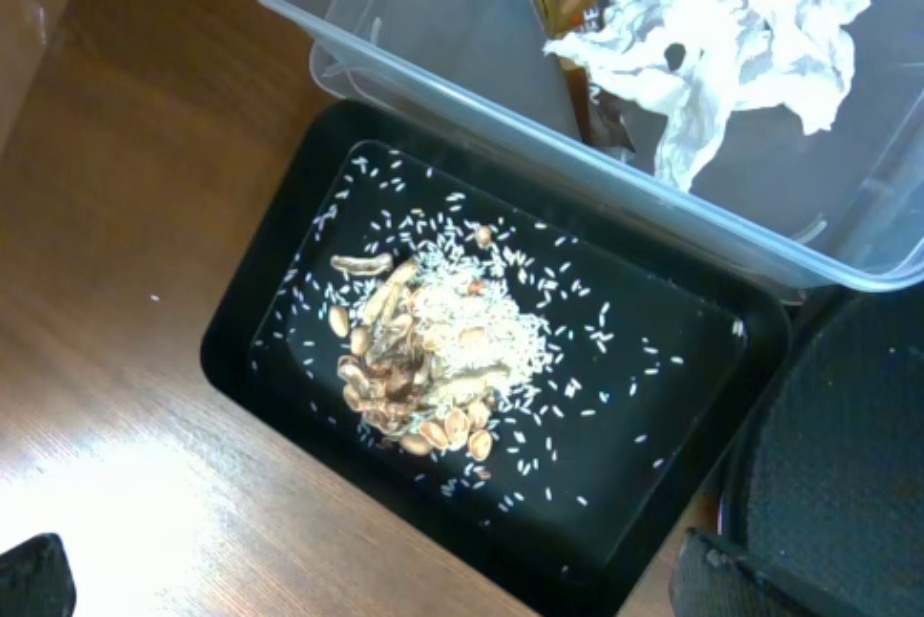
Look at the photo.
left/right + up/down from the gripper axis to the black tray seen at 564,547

10.3 centimeters right, then 17.8 centimeters down.

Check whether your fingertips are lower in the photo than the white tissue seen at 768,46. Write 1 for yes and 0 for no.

1.

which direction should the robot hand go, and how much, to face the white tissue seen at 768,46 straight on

17.8 centimeters right, then 7.2 centimeters up.

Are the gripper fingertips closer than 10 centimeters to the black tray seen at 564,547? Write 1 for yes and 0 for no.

0

